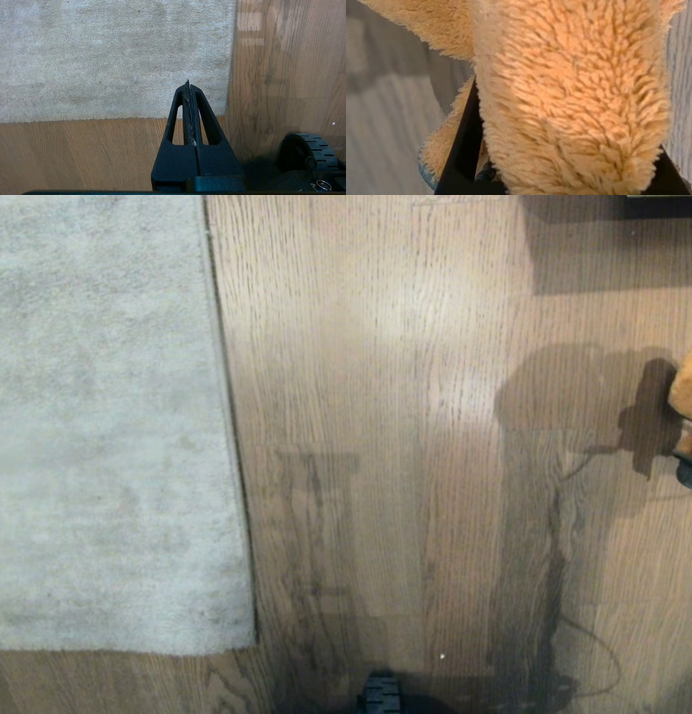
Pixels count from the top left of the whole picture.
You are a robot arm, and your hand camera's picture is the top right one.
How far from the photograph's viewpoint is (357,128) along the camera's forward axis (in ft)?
0.701

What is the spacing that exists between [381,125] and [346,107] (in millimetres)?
21

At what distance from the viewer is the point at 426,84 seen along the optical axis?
205 mm

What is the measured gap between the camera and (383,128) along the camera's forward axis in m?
0.217

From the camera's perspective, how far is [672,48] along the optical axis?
0.208 m

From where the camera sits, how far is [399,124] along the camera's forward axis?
21.7cm

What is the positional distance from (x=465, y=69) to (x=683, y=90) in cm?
12.0

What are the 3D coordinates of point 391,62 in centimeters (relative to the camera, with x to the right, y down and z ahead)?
(-6.2, -1.7, 19.5)

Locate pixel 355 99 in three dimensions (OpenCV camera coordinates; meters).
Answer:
(-0.083, 0.001, 0.203)

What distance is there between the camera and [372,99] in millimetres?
205

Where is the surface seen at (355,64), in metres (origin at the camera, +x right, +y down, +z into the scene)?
(-0.078, -0.016, 0.192)

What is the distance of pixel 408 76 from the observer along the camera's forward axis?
0.201 meters

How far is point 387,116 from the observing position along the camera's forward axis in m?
0.213

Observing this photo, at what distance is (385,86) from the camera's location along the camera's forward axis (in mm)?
202
